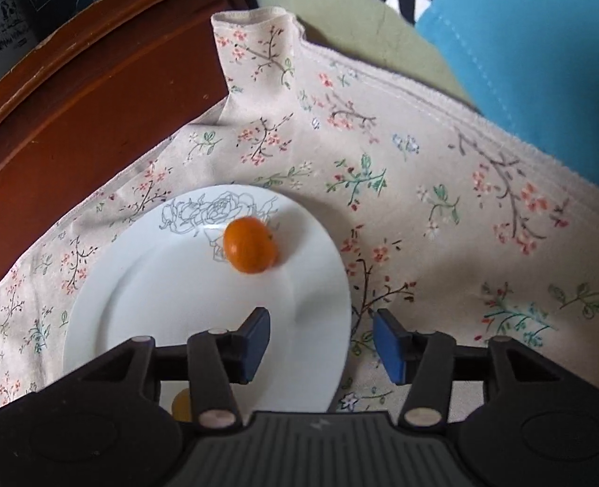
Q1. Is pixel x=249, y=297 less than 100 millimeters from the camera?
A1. nope

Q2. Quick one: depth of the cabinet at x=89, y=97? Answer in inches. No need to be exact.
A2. approx. 9 inches

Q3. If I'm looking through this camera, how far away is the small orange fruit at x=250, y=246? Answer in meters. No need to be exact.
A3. approx. 0.18 meters

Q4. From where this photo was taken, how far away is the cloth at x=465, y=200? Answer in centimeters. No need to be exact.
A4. approx. 14 centimeters

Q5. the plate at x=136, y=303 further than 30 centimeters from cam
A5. nope

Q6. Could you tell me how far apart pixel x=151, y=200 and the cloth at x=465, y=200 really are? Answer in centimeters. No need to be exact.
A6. approx. 25 centimeters

